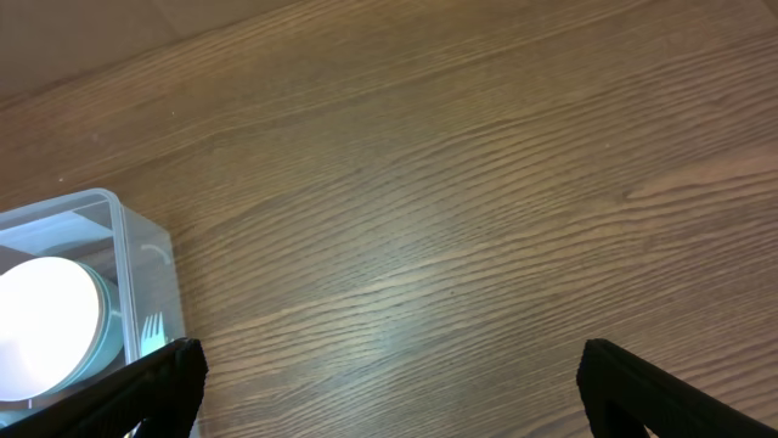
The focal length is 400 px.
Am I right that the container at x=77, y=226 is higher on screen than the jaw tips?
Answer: yes
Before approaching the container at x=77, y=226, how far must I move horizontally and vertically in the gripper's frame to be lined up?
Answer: left 29.4 centimetres; down 9.1 centimetres
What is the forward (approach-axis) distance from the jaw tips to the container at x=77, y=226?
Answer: 25.9 centimetres
